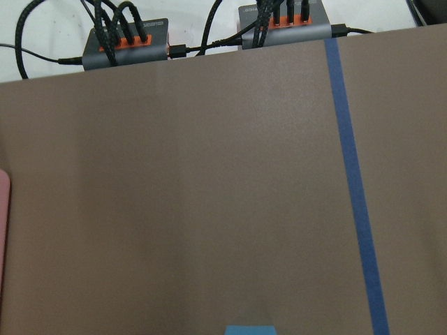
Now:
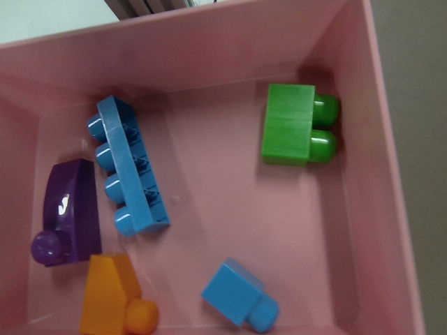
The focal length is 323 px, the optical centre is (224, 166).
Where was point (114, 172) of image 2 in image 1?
out of view
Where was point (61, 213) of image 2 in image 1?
out of view
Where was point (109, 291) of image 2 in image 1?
out of view
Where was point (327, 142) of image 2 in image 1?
out of view
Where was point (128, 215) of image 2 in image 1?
out of view
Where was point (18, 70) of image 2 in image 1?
out of view
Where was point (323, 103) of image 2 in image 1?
out of view
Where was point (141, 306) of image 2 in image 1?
out of view
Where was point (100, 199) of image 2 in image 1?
out of view
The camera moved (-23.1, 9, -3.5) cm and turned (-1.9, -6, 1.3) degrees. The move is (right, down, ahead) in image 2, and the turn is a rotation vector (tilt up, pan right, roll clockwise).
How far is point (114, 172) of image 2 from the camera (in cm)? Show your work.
In image 1: out of view, so can't triangulate
Depth ≈ 30.9 cm
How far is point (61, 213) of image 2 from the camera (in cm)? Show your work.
In image 1: out of view, so can't triangulate
Depth ≈ 27.8 cm
